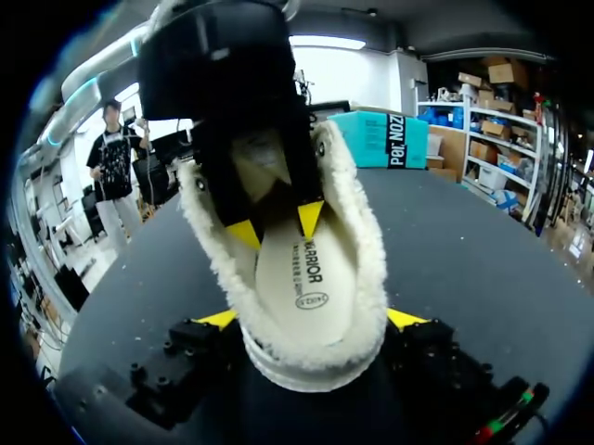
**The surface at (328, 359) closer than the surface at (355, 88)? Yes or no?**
Yes.

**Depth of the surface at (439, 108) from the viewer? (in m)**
2.210

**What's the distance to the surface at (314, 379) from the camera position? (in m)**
0.062

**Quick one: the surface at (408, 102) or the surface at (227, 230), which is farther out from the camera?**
surface at (408, 102)

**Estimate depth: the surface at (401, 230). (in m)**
0.195

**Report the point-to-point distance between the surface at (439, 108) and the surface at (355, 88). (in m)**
1.557

